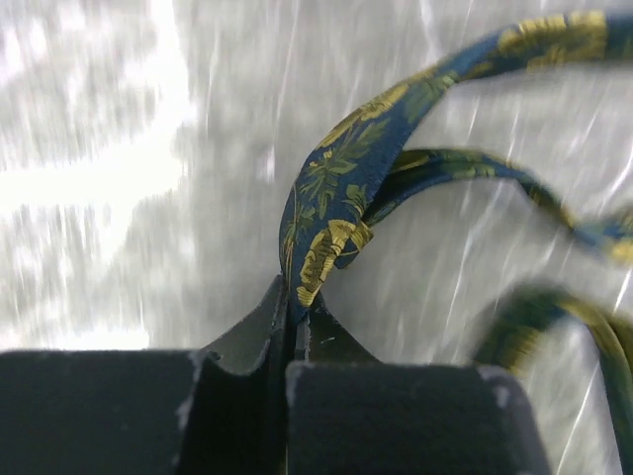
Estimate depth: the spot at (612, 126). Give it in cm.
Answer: I'd estimate 20.3cm.
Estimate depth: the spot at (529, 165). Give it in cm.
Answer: I'd estimate 19.3cm.
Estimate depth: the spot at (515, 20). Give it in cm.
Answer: I'd estimate 18.2cm.
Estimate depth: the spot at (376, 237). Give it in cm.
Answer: I'd estimate 17.7cm.
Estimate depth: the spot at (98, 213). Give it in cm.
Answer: I'd estimate 14.8cm.
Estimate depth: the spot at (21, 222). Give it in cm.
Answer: I'd estimate 14.2cm.
